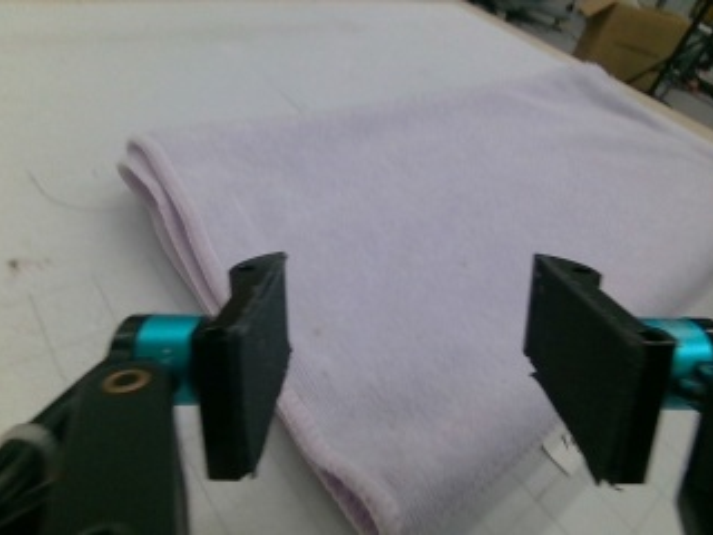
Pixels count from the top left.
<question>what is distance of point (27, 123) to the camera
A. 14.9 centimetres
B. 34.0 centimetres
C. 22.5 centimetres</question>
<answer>C. 22.5 centimetres</answer>
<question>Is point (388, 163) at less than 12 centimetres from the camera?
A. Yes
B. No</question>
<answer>B. No</answer>
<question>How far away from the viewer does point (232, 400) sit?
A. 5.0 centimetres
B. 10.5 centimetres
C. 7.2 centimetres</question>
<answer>C. 7.2 centimetres</answer>
